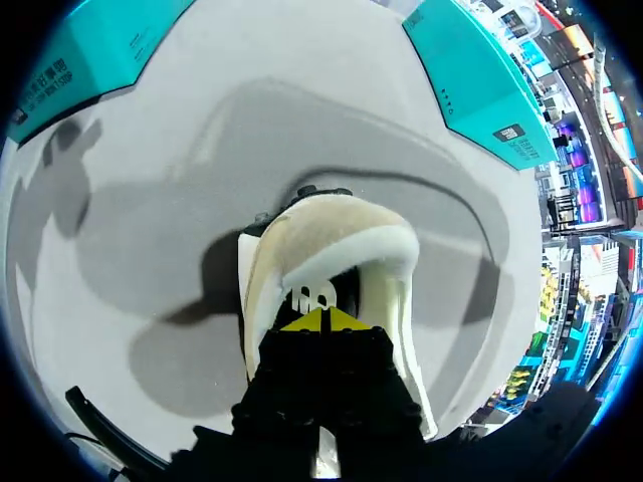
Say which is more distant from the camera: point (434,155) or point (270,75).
point (434,155)

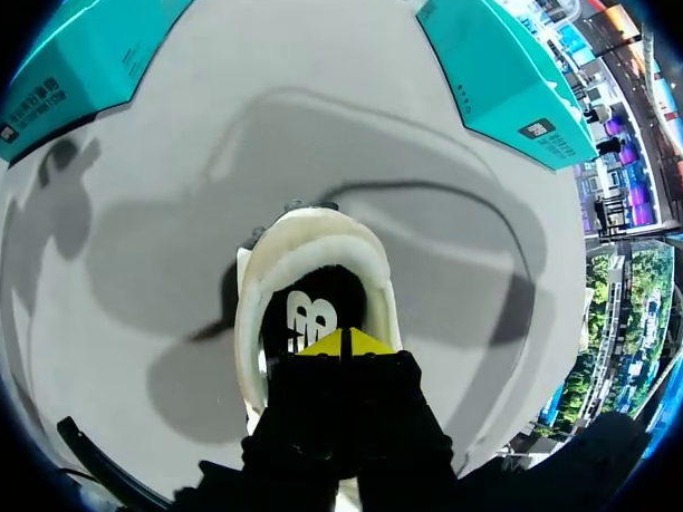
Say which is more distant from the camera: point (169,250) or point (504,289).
point (504,289)

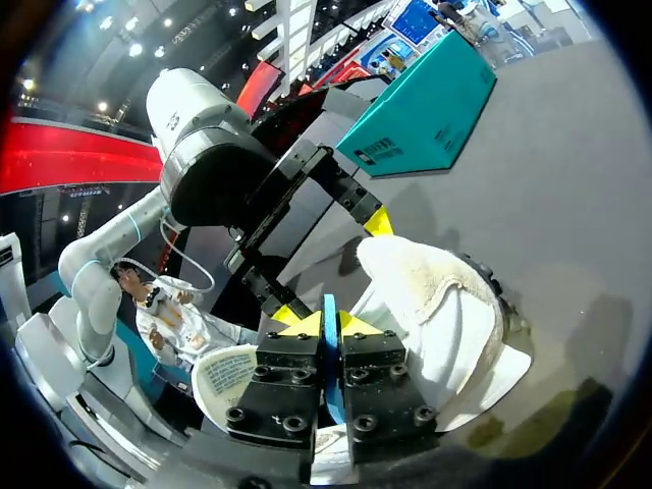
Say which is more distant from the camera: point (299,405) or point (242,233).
point (242,233)

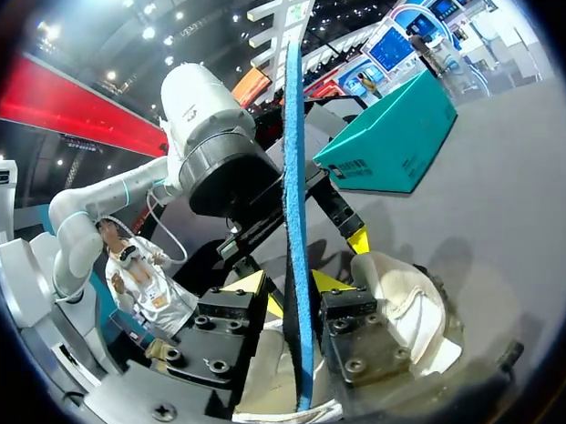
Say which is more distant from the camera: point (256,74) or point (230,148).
point (256,74)

